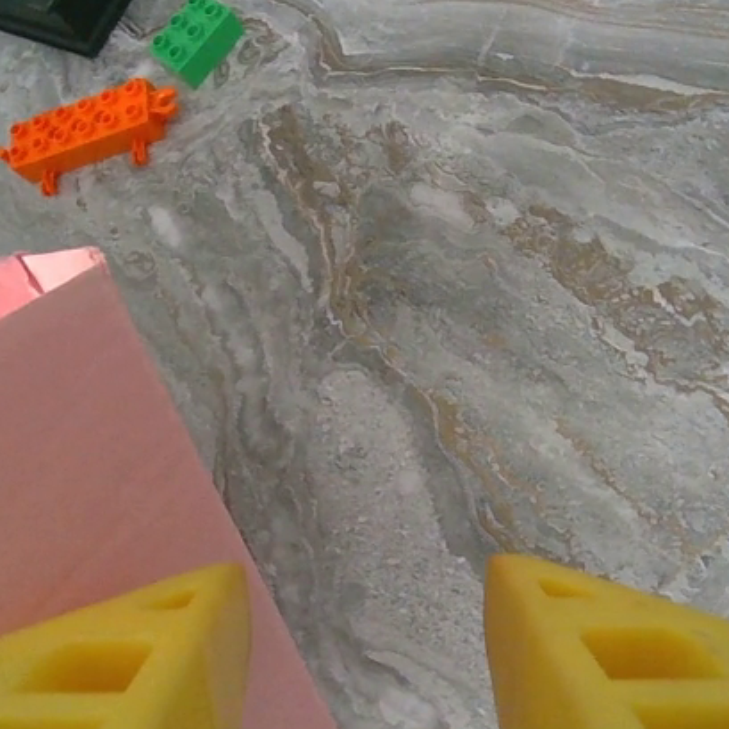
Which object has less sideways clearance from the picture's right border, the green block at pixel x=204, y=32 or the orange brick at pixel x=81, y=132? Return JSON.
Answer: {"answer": "the green block"}
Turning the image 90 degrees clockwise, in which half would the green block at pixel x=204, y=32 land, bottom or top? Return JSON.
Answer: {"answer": "top"}
